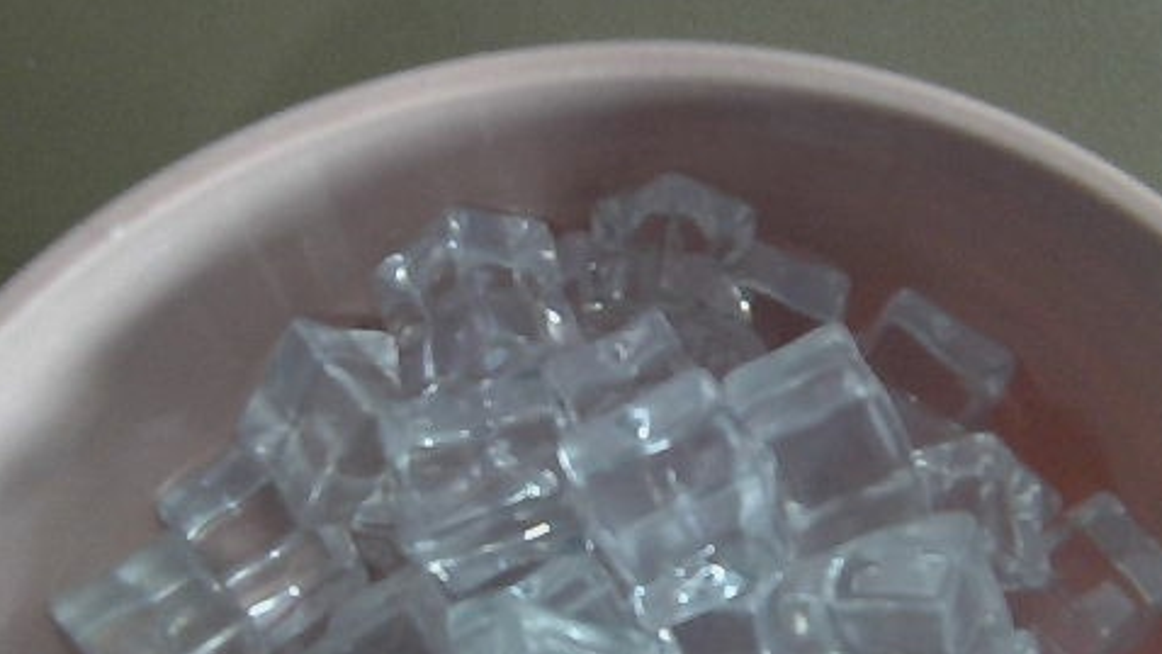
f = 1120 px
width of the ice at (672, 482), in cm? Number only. 2.6
